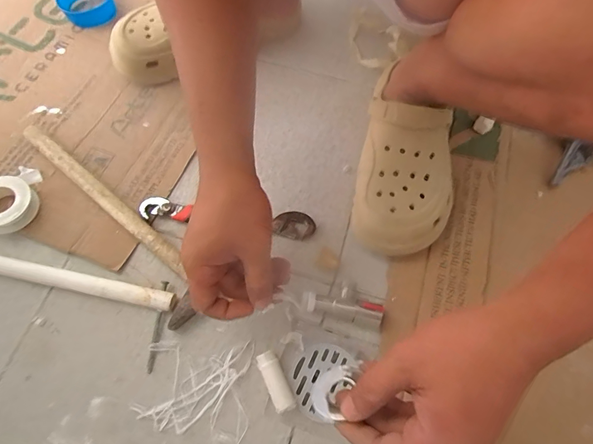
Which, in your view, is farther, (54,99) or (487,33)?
(54,99)

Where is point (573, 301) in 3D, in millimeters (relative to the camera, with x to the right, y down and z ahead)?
(161, 46, 217)

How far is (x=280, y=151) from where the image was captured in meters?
0.509

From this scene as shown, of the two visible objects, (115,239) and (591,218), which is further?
(115,239)

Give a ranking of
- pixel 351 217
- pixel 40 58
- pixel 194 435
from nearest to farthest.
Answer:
pixel 194 435, pixel 351 217, pixel 40 58

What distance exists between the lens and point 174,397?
38.5cm

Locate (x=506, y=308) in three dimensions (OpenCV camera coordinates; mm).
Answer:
(127, 52, 227)

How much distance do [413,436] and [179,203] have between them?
0.362m

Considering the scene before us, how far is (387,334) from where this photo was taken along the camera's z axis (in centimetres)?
41.7

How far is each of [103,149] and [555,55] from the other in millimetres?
491

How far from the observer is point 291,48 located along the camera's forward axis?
580 mm

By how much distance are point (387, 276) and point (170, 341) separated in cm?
25.3

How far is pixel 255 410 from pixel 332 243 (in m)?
0.202

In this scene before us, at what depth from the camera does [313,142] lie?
0.517 meters

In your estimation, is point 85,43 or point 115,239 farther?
point 85,43

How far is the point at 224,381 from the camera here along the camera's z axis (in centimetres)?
39.0

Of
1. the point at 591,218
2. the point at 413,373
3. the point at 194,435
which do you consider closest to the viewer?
the point at 413,373

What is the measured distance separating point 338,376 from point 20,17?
66.6cm

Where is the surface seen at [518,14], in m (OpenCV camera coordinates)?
(0.105, -0.098, 0.177)

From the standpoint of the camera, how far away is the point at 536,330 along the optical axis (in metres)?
0.216

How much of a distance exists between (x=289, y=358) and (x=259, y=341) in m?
0.037

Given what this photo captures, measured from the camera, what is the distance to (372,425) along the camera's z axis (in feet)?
0.867

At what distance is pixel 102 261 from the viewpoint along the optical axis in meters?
0.434
